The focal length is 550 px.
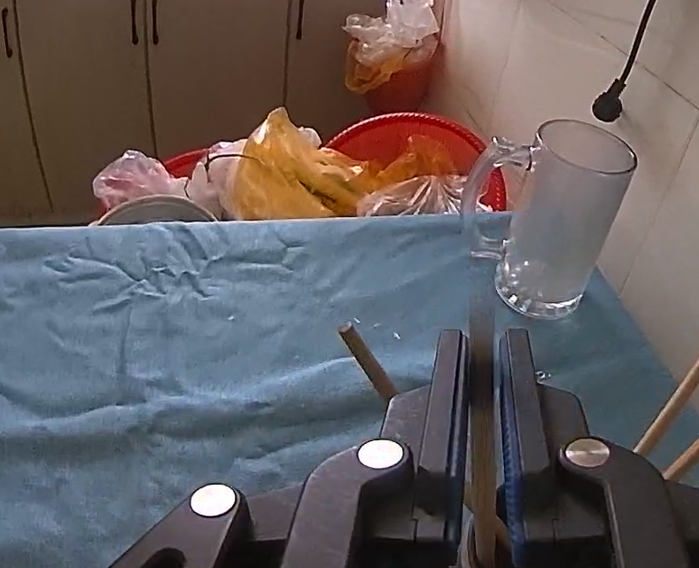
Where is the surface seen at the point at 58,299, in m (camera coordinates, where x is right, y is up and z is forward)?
(-0.247, -0.022, 0.413)

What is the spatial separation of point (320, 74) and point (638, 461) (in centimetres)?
138.6

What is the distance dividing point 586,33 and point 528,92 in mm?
176

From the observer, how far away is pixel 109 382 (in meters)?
0.37

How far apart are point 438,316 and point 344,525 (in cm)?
37.5

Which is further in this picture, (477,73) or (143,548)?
(477,73)

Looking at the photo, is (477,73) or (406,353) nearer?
(406,353)

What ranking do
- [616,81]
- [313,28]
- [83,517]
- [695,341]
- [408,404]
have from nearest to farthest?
[408,404], [83,517], [695,341], [616,81], [313,28]

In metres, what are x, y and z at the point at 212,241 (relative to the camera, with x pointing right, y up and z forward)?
(-0.124, 0.034, 0.477)

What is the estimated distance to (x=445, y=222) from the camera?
0.53 m

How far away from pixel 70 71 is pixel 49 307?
1084 millimetres

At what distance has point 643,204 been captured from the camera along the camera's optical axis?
56.0 cm

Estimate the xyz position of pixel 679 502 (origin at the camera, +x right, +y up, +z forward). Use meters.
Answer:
(0.046, -0.035, 0.065)

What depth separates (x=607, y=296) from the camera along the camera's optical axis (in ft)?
1.52

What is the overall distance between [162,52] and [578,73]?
1.02 m

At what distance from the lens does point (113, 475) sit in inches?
12.45

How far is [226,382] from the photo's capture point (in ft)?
1.24

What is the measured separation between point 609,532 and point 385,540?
31 mm

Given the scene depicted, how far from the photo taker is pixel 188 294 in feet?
1.43

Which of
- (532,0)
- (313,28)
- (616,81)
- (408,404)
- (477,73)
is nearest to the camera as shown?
(408,404)

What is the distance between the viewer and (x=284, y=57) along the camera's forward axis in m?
1.29

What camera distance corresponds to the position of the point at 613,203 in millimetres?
371
